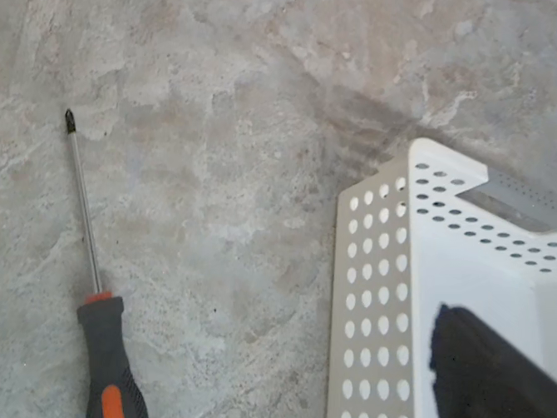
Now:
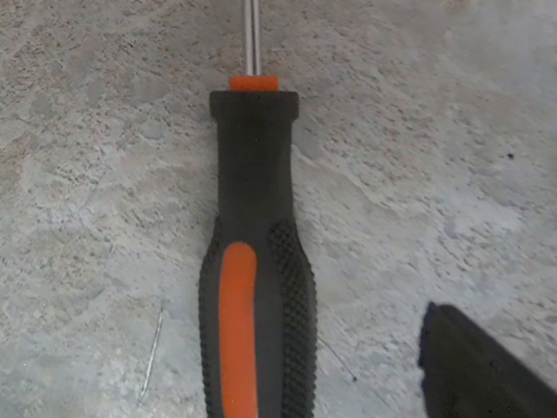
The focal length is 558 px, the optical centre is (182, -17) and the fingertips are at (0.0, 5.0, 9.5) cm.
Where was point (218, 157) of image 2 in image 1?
[85, 346]
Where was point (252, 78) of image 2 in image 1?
[98, 294]
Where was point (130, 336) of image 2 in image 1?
out of view
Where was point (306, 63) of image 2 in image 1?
[118, 283]
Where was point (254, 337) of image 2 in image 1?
out of view
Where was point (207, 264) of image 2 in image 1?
[90, 412]
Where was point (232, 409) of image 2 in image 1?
out of view
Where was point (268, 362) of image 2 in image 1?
out of view
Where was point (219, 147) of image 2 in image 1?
[82, 342]
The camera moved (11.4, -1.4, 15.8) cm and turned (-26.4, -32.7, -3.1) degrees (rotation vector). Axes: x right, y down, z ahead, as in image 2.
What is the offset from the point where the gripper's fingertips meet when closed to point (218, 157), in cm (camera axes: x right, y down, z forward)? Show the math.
In image 1: (85, 346)
Lens distortion: small
With the camera's turn undone = (85, 346) rotated by (26.4, 32.7, 3.1) degrees = (400, 57)
Parallax in x = 400 - 218 = 182 px
Pixels from centre = 400 - 182 = 218 px
Depth = (focal length * move right - pixels from centre * move ahead) / parallax = (558 * 11.4 - 218 * 15.8) / 182 = (6361.2 - 3444.4) / 182 = 2916.8 / 182 = 16.0 cm
Right of the camera ≈ 1.0 cm
Down from the camera ≈ 4.7 cm
Offset = (right, down, depth) - fingertips = (1.0, 4.7, 16.0) - (0.0, 5.0, 9.5) = (1.0, -0.3, 6.5) cm
Would closing now pinch that exact spot? no
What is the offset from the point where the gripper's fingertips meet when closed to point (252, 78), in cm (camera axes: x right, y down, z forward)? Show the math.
In image 1: (98, 294)
Lens distortion: small
With the camera's turn undone = (98, 294) rotated by (26.4, 32.7, 3.1) degrees = (417, 19)
Parallax in x = 417 - 252 = 165 px
Pixels from centre = 417 - 182 = 235 px
Depth = (focal length * move right - pixels from centre * move ahead) / parallax = (558 * 11.4 - 235 * 15.8) / 165 = (6361.2 - 3713) / 165 = 2648.2 / 165 = 16.0 cm
Right of the camera = (x - centre x) * depth / focal length = (252 - 182) * 16.0 / 558 = 2.0 cm
Down from the camera = (y - centre y) * depth / focal length = (78 - (-17)) * 16.0 / 558 = 2.7 cm
Offset = (right, down, depth) - fingertips = (2.0, 2.7, 16.0) - (0.0, 5.0, 9.5) = (2.0, -2.3, 6.5) cm
Would closing now pinch that exact spot? no
